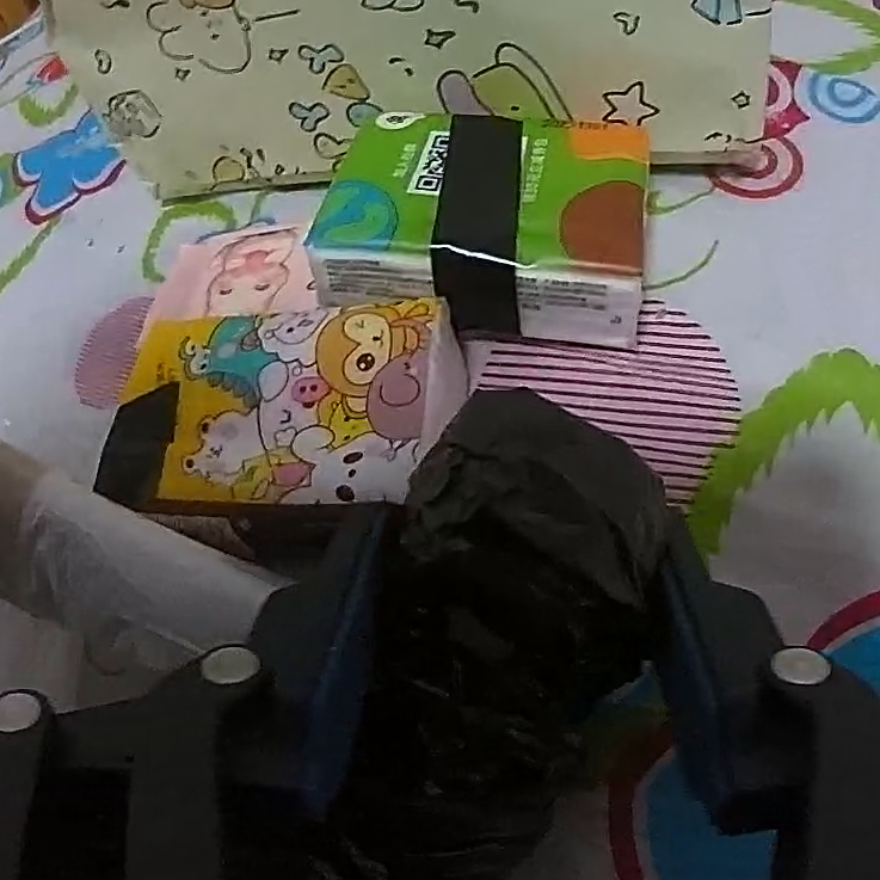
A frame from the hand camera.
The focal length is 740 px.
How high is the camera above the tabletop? 5.2 in
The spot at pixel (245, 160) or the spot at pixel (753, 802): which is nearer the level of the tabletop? The spot at pixel (245, 160)
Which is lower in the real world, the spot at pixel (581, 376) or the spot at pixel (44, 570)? The spot at pixel (581, 376)
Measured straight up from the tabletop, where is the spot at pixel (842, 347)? 0.0 in
